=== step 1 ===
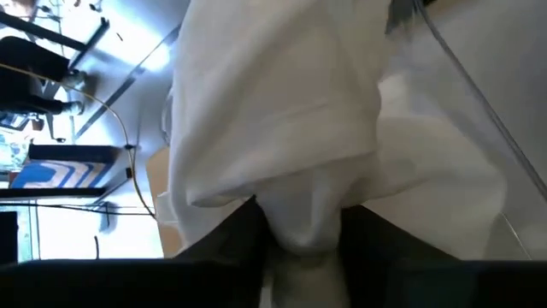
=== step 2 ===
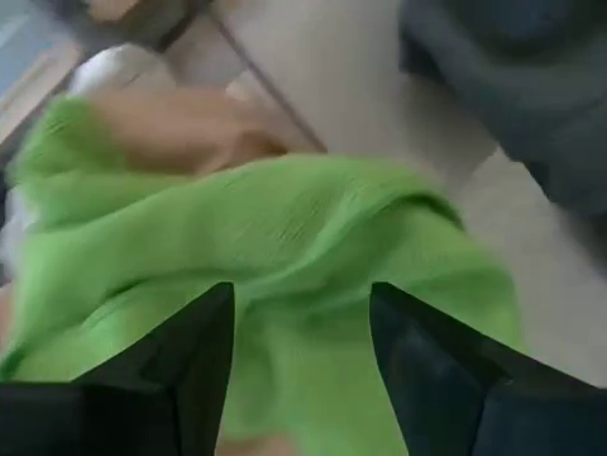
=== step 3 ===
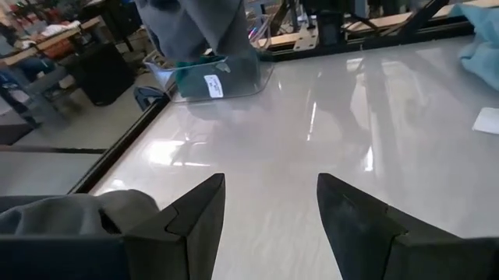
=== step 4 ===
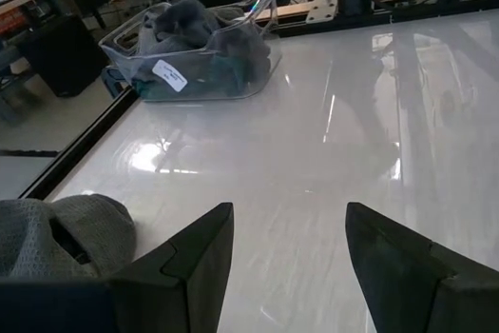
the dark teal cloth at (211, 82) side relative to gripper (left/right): left
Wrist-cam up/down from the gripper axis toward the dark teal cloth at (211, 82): up
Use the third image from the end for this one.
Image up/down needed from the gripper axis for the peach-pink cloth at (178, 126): up
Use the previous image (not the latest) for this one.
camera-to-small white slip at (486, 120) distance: 30.3 cm
